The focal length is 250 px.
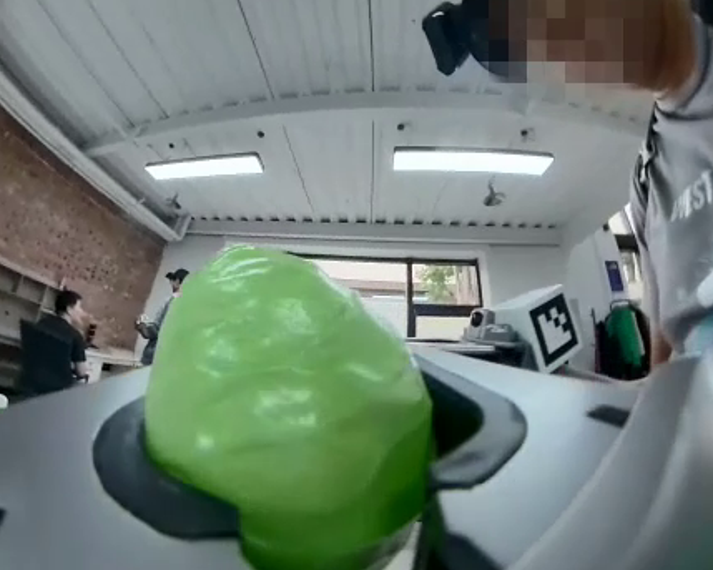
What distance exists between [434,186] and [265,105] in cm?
179.3

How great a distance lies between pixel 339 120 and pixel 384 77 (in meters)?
0.417

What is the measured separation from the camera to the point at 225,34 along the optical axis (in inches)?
35.11

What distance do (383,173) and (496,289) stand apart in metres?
2.058

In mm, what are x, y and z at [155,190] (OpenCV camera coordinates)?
(-2638, -1165, 2489)

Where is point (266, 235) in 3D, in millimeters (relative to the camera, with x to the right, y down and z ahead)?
(-1208, -656, 3206)

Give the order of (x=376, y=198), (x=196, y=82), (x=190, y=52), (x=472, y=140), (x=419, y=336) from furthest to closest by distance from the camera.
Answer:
(x=419, y=336), (x=376, y=198), (x=472, y=140), (x=196, y=82), (x=190, y=52)

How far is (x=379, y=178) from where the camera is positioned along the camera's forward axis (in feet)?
7.661

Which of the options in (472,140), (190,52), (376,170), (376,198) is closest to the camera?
(190,52)

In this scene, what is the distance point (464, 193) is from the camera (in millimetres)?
2522

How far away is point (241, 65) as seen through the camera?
1126 mm

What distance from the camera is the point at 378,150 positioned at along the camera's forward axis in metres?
1.951

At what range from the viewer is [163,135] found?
144.4 centimetres

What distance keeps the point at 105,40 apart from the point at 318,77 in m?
1.629

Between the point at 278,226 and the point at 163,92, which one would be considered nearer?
the point at 163,92

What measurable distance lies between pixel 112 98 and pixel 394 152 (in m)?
2.450

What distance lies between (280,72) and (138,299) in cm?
355.3

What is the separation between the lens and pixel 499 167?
1580 millimetres

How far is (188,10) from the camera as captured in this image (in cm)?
68.9

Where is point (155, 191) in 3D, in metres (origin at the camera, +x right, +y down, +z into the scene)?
(-2.675, -1.159, 2.530)

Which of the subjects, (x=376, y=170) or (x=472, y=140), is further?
(x=376, y=170)

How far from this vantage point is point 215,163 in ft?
5.211
